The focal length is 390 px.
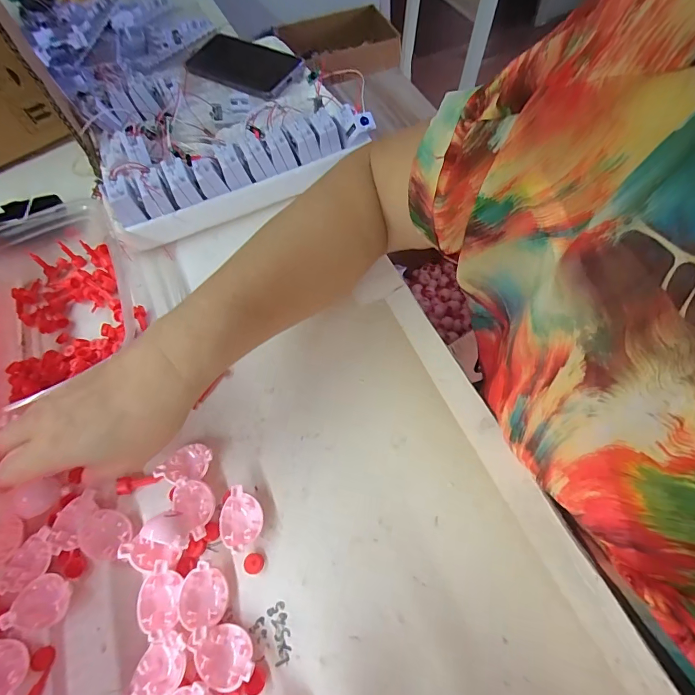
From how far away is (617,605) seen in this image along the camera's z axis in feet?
0.75

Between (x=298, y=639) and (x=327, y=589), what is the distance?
0.101ft

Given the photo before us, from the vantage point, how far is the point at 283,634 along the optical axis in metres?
0.24

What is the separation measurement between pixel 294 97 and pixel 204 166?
202 millimetres

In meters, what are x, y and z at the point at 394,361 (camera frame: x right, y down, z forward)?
(0.039, 0.011, 0.320)

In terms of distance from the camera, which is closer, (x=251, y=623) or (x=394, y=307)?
(x=251, y=623)

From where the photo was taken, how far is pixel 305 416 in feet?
1.01

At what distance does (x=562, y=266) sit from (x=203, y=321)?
0.661 feet

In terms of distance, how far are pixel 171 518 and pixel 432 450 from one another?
18.0cm

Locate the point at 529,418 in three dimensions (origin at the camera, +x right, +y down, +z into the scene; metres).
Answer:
(0.111, 0.043, 0.236)

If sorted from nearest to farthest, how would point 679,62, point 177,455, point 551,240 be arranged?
point 679,62
point 551,240
point 177,455

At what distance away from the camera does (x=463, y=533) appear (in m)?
0.26

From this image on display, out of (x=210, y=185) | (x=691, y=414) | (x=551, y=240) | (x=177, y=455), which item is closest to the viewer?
(x=691, y=414)

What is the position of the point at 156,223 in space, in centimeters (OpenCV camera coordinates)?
(-19.0, -12.3, 38.6)

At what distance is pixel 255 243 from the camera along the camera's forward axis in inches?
10.69

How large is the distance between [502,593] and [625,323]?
173 millimetres

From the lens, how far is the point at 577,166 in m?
0.18

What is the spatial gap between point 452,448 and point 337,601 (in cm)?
12.4

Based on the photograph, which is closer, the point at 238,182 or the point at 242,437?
the point at 242,437

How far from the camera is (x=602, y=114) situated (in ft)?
0.54

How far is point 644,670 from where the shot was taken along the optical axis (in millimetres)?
213

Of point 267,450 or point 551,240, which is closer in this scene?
point 551,240

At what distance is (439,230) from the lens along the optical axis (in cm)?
25.7
